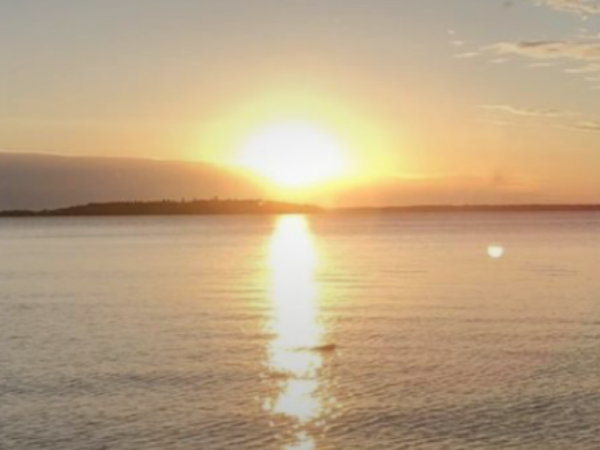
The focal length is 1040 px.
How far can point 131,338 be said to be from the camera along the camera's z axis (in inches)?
2092

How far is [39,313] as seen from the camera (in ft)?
221

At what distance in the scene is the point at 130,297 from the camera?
80.9 m

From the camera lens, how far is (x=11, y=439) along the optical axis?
29.7 metres

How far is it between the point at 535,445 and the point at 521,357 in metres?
15.8

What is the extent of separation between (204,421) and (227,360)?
12984mm

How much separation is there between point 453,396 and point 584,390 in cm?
455

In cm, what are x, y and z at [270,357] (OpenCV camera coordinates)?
(-121, 566, 4520)

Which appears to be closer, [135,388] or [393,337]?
[135,388]

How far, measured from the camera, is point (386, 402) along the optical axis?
33613mm

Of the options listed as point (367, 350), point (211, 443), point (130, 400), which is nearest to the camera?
point (211, 443)

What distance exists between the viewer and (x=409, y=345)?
4735 centimetres

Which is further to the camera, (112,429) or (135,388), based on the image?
(135,388)

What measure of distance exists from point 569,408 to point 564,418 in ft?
4.39

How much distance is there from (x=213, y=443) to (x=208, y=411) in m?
4.69

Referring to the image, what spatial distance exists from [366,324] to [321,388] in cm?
2163

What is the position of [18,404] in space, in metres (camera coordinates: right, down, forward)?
(-8.96, 5.78, 35.25)

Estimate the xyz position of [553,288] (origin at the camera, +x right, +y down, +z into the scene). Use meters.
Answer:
(19.30, 4.94, 78.10)

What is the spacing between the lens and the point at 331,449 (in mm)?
27378

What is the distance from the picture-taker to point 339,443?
28.0m

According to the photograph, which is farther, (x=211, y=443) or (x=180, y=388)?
(x=180, y=388)

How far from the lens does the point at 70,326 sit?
59139 mm

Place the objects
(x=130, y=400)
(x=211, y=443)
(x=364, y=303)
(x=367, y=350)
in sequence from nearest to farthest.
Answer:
(x=211, y=443)
(x=130, y=400)
(x=367, y=350)
(x=364, y=303)
